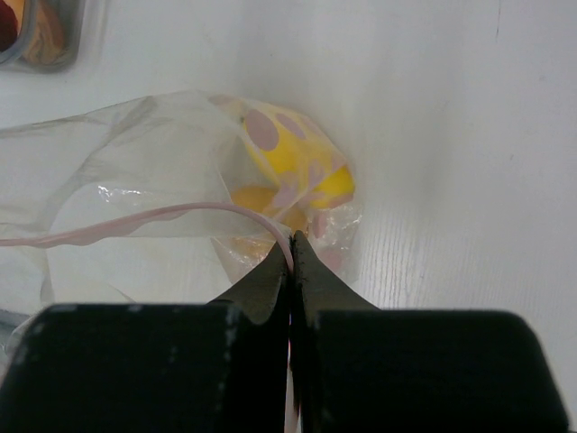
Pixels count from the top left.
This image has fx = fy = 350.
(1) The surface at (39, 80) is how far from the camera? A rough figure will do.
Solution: 40 cm.
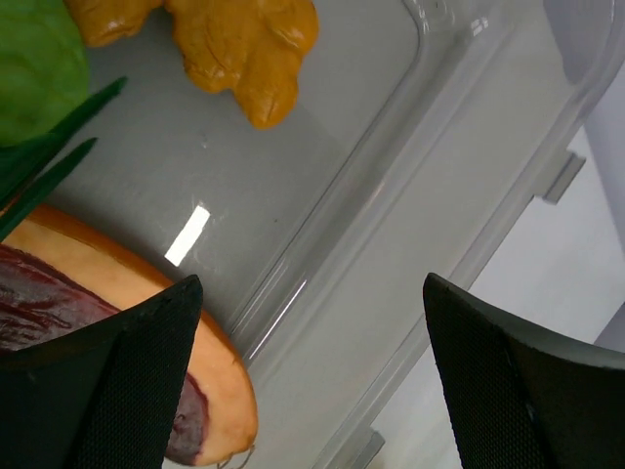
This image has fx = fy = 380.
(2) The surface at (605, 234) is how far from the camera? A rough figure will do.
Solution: 53 cm.
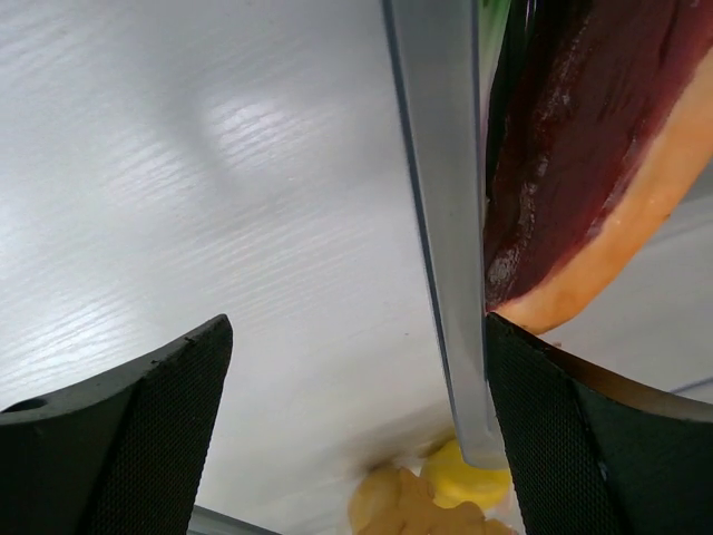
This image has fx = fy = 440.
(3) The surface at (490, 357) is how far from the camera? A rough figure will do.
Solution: 14 cm.
